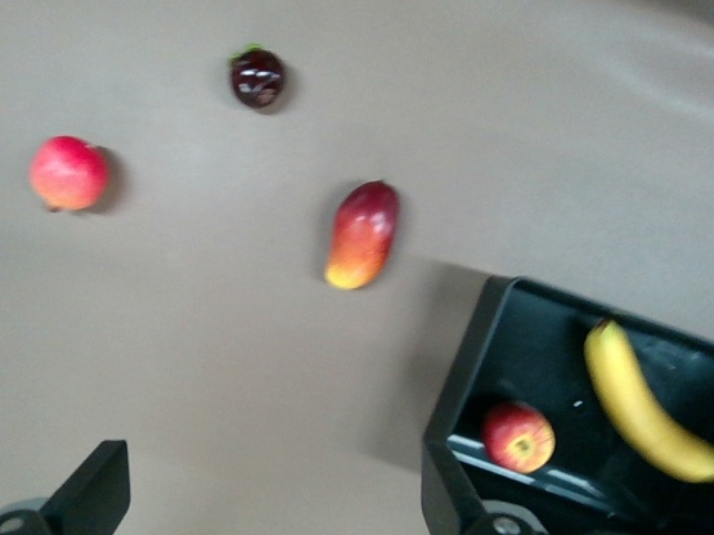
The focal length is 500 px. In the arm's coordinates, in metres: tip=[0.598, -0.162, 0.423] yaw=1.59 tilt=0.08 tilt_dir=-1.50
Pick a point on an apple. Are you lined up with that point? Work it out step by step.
Apple: pixel (517, 435)
Spot straight below the gripper: (328, 298)
Offset right in the picture ≈ 0.196 m
Offset up in the picture ≈ -0.137 m
Picture right, in the arm's axes = (cos(yaw), sin(yaw)) = (cos(1.59), sin(1.59)) = (-0.019, 1.000)
Picture up, in the arm's axes = (-sin(yaw), cos(yaw)) = (-1.000, -0.019)
Move = offset right * picture right + offset up * picture up = 0.196 * (-0.019, 1.000) + (-0.137) * (-1.000, -0.019) = (0.133, 0.199) m
Goal = tip + move = (0.598, -0.162) + (0.133, 0.199) = (0.731, 0.037) m
Distance to move = sqrt(0.133^2 + 0.199^2) = 0.239 m
Lined up (within 0.02 m)? 0.239 >= 0.02, so no
